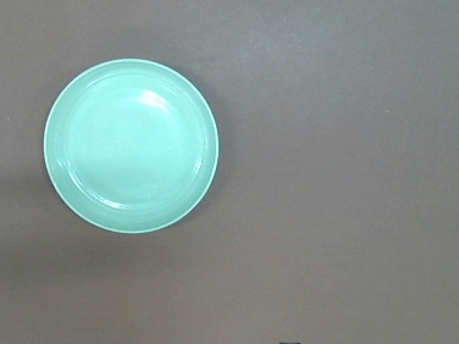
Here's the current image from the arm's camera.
Would you mind estimating how wide the mint green plate is? (in inches) Answer: 7.8
Report the depth value at the mint green plate. (in inches) Answer: 21.8
